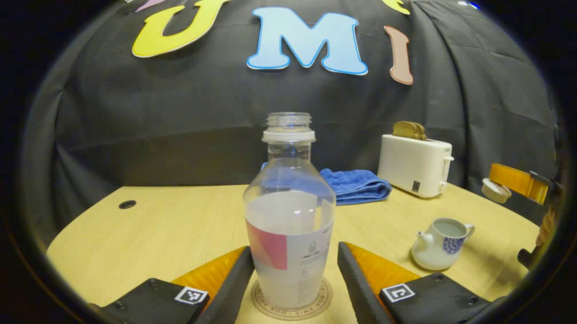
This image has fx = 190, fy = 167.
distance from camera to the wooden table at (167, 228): 28.3cm
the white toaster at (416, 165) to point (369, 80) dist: 33.0cm
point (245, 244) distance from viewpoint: 26.0cm
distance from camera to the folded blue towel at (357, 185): 42.9cm
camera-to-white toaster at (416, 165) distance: 39.4cm
